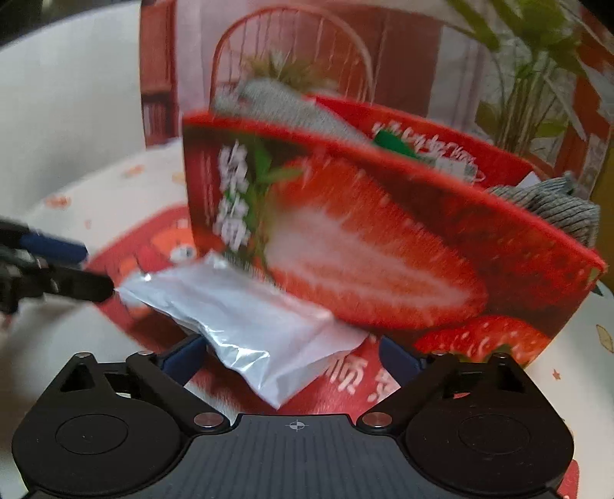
From the lens, the spot at pixel x=204, y=154 is about 205mm away.
Of the spot at pixel x=170, y=169 and the spot at pixel x=512, y=338, the one farther from the camera is the spot at pixel x=170, y=169.
distance from the spot at pixel x=204, y=154 to the spot at pixel x=208, y=391 is roughly 174mm
The actual distance between the spot at pixel x=449, y=278 and the spot at pixel x=512, y=338 is close to 63mm.
